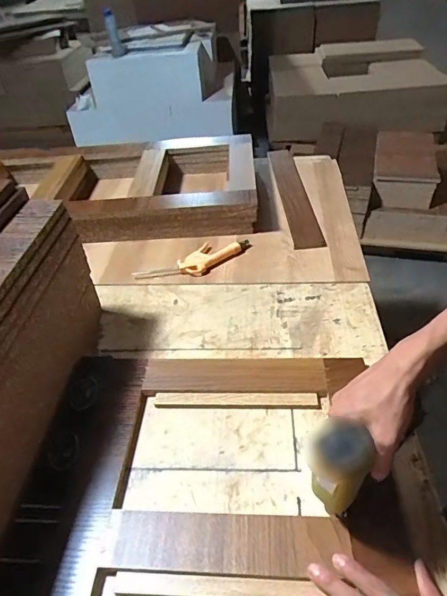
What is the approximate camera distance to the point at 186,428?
59.6 cm

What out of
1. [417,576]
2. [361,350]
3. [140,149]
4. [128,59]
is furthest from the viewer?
[128,59]

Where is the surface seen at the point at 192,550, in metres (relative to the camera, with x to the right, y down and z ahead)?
(-0.034, 0.275, 0.463)

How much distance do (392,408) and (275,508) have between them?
0.658ft

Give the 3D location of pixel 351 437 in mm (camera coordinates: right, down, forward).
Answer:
(125, 137, 416)

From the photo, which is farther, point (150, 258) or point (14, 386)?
point (150, 258)

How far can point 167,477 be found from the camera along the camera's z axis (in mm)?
544

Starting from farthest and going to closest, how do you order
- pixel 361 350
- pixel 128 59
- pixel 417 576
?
pixel 128 59, pixel 361 350, pixel 417 576

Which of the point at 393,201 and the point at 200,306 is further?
the point at 393,201

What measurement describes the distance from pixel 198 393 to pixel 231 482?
0.137 metres

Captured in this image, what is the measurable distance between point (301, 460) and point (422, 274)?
1.887 metres

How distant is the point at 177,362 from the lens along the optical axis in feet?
2.212

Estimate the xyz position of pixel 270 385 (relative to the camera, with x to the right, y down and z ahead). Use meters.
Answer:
(0.069, 0.127, 0.621)

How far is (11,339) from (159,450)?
23.8 centimetres

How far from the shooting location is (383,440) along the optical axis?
40.8 cm

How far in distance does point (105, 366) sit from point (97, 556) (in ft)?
0.888

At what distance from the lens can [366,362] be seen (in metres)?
0.659

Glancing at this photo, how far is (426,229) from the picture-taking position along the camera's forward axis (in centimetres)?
215.5

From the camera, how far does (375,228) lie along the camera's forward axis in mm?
2161

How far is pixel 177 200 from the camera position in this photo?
3.070ft

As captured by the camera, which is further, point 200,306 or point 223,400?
point 200,306

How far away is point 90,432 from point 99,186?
876mm

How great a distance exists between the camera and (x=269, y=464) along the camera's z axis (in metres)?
0.549
